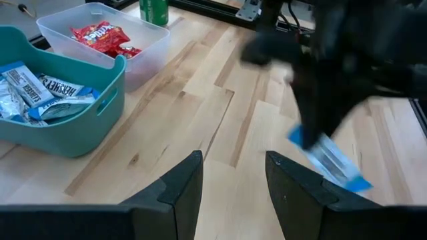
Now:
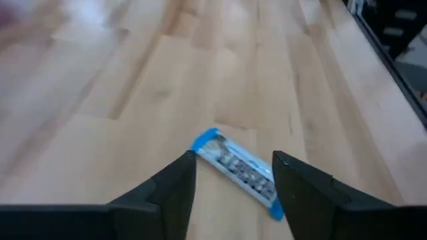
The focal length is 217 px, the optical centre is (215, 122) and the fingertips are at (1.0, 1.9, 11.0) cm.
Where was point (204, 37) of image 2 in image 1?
[288, 106]
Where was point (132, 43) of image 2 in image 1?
[237, 103]
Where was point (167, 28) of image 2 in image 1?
[260, 93]
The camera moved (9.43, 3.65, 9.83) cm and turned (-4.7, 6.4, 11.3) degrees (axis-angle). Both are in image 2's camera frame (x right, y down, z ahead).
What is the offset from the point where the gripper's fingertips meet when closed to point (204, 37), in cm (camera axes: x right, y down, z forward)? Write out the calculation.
Same point in image 1: (288, 106)
Lens distortion: small
Corrected for the turn = (288, 106) rotated by (4.7, -6.4, -11.3) degrees = (257, 77)
Parallax in x = 257 - 204 = 53 px
Pixels from centre = 257 - 215 = 42 px
Depth = (focal length × move right - pixels from centre × move ahead) / parallax = (217 × 9.43 - 42 × 9.83) / 53 = (2046.31 - 412.86) / 53 = 1633.45 / 53 = 30.8 cm
Right of the camera = (x - centre x) × depth / focal length = (204 - 215) × 30.8 / 217 = -1.6 cm
Down from the camera = (y - centre y) × depth / focal length = (37 - 122) × 30.8 / 217 = -12.1 cm
Offset = (right, down, depth) - fingertips = (-1.6, -12.1, 30.8) - (1.0, 1.9, 11.0) = (-2.6, -14.0, 19.8) cm
Between the fingers? no
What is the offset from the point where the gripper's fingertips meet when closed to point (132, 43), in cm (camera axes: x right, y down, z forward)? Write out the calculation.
Same point in image 1: (237, 103)
Lens distortion: small
Corrected for the turn = (237, 103) rotated by (4.7, -6.4, -11.3) degrees = (207, 84)
Parallax in x = 207 - 132 = 75 px
Pixels from centre = 207 - 215 = -8 px
Depth = (focal length × move right - pixels from centre × move ahead) / parallax = (217 × 9.43 - (-8) × 9.83) / 75 = (2046.31 - (-78.64)) / 75 = 2124.95 / 75 = 28.3 cm
Right of the camera = (x - centre x) × depth / focal length = (132 - 215) × 28.3 / 217 = -10.8 cm
Down from the camera = (y - centre y) × depth / focal length = (43 - 122) × 28.3 / 217 = -10.3 cm
Offset = (right, down, depth) - fingertips = (-10.8, -10.3, 28.3) - (1.0, 1.9, 11.0) = (-11.8, -12.2, 17.3) cm
Between the fingers? no
